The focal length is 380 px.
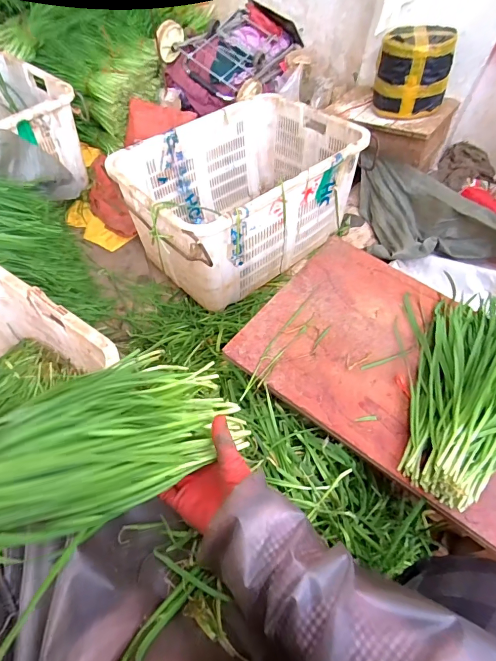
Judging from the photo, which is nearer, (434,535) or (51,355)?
(434,535)

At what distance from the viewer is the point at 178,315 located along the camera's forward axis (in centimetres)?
117.5

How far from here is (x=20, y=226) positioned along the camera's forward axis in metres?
0.977

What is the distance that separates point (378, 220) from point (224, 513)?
1.277 m

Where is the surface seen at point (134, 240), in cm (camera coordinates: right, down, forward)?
(-41.1, -32.6, 138.2)

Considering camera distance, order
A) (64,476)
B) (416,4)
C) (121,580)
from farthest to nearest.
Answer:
(416,4) → (121,580) → (64,476)

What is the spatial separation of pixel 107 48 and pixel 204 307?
129.0 cm

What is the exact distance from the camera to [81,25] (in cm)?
163.7

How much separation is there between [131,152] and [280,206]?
1.566ft

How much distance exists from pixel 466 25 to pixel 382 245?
81.6cm

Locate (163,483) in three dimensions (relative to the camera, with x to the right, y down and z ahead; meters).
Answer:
(-0.086, 0.156, 0.391)

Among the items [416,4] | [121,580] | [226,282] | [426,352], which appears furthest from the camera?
[416,4]

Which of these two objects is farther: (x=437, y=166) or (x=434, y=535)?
(x=437, y=166)

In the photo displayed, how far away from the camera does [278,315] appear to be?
2.307ft

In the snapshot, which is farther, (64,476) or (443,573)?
(443,573)

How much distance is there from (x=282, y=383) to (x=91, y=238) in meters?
1.083

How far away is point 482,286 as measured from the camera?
120.5 centimetres

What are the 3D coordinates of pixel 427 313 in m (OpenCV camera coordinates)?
(0.344, -0.033, 0.734)

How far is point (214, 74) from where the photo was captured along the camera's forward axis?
1519mm

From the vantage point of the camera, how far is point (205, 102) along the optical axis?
62.39 inches

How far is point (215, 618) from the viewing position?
0.428 metres

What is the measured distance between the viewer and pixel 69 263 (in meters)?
1.119

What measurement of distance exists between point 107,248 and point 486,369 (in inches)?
48.06
